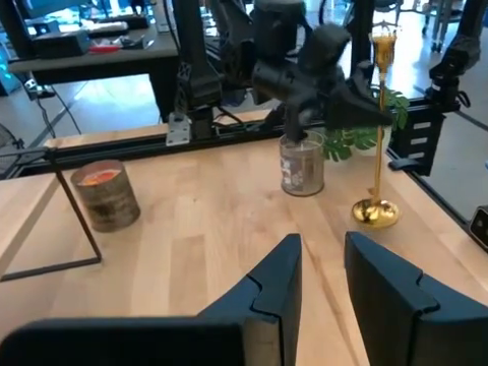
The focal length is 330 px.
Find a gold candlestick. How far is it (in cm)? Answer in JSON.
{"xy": [375, 212], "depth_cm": 50.1}
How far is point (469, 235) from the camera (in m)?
0.471
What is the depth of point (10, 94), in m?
3.715
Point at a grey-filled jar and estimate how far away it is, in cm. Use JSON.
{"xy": [302, 167], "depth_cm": 53.9}
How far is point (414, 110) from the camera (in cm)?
82.0
